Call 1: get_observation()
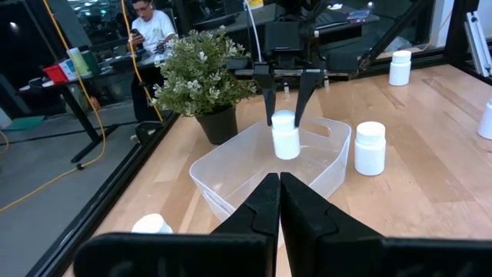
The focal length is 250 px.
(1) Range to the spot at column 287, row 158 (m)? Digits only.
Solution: 0.39
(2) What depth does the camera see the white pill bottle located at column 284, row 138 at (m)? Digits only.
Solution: 0.38
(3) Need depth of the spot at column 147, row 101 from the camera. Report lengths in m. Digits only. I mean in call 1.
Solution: 2.24
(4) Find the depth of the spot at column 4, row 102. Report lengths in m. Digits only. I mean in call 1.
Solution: 3.53
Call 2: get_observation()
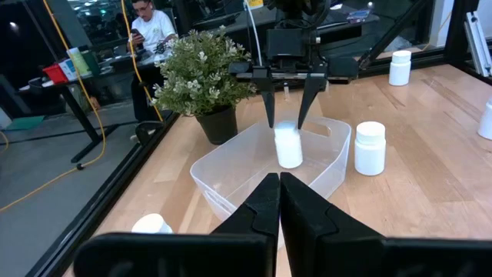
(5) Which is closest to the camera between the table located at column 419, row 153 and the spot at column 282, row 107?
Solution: table located at column 419, row 153
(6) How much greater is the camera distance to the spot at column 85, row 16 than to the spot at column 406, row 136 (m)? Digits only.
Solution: 2.71
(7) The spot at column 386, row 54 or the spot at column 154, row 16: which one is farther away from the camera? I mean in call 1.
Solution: spot at column 154, row 16
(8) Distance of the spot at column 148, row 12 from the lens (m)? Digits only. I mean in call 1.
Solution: 2.47
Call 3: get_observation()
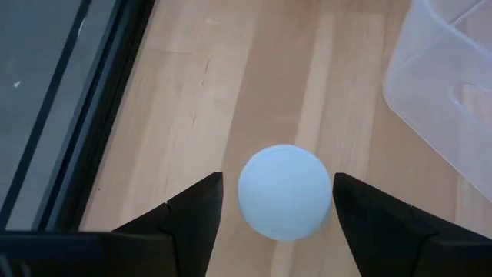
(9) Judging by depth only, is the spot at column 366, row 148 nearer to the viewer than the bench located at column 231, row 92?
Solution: yes
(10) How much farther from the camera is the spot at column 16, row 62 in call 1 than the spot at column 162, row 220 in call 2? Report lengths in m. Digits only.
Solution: 3.02
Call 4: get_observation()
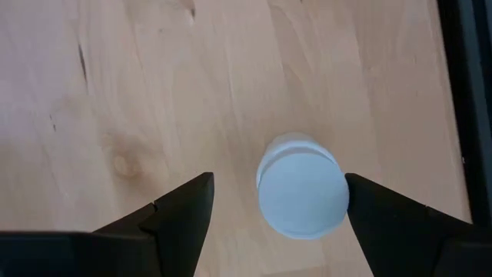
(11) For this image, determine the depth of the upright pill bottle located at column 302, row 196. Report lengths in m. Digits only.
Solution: 0.10
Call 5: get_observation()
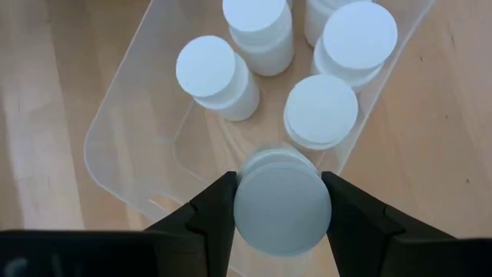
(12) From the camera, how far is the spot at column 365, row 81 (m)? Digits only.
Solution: 0.14
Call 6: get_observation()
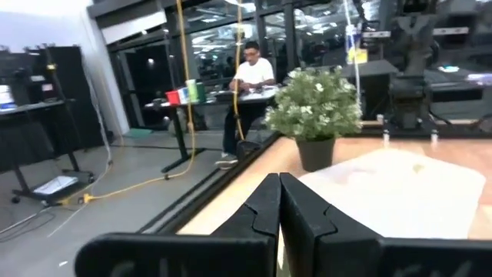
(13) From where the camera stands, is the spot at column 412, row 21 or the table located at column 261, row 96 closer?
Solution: spot at column 412, row 21
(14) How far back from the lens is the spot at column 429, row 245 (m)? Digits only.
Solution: 0.03
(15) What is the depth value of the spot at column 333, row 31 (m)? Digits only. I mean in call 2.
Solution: 0.94
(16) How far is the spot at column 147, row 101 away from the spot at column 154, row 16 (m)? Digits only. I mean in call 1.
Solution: 0.94
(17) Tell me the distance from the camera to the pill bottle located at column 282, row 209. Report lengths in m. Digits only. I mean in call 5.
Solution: 0.09
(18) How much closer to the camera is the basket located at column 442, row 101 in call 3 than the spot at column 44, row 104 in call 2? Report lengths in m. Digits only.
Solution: 3.43
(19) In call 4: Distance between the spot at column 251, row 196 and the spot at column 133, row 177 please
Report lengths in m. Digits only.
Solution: 0.09
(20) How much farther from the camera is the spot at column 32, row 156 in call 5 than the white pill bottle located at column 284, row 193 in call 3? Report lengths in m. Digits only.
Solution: 0.15
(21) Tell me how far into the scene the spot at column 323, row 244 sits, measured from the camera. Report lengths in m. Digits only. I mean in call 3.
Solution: 0.14
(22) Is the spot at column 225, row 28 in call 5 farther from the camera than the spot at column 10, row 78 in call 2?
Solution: no
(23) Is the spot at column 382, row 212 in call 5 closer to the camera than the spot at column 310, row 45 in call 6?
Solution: yes
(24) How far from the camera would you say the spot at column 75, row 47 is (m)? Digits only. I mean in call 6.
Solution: 3.43
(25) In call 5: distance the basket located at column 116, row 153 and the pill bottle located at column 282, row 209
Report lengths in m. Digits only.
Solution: 0.19
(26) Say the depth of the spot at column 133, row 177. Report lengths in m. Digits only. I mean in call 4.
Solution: 0.18
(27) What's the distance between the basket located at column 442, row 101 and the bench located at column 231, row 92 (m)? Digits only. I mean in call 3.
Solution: 0.13
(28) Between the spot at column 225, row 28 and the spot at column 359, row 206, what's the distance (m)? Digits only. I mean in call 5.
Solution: 0.19
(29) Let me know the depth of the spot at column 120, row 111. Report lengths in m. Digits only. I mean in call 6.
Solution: 4.29
